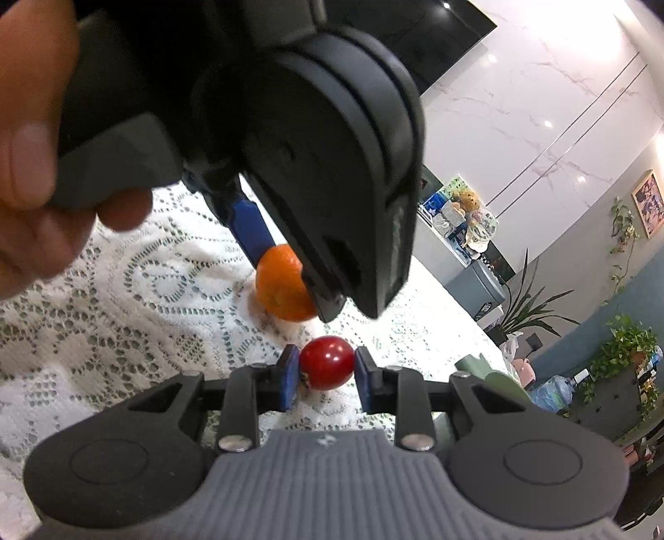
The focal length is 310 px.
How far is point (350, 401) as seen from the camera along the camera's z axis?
0.612 ft

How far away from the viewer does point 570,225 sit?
4.964 feet

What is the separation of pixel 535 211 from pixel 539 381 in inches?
55.35

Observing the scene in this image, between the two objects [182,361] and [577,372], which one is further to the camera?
[577,372]

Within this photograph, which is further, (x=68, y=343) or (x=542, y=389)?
(x=542, y=389)

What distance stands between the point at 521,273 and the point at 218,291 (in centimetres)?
203.3

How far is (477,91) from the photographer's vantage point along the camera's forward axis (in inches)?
51.94

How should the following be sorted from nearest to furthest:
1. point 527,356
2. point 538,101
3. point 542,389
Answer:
point 538,101 → point 542,389 → point 527,356

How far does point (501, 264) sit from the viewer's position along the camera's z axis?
5.753 ft

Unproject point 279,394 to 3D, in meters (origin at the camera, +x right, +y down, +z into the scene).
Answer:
(-0.016, 0.037, 0.095)

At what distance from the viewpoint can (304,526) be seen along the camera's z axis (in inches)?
1.32

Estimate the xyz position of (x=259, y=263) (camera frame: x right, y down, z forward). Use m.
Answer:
(-0.037, -0.009, 0.167)

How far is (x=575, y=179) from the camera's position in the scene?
1.380 meters

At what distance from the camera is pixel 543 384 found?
6.218 ft

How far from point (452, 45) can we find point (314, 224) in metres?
1.724

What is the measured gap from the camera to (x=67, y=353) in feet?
0.292

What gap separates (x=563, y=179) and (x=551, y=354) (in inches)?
52.52

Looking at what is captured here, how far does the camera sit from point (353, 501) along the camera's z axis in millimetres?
39

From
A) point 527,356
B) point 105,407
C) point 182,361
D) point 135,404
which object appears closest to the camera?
point 135,404

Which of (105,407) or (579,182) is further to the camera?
(579,182)

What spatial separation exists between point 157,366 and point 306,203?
0.101 meters

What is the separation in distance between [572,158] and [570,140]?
11.4 cm

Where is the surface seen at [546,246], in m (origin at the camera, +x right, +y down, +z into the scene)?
(1.393, -0.210, 1.617)
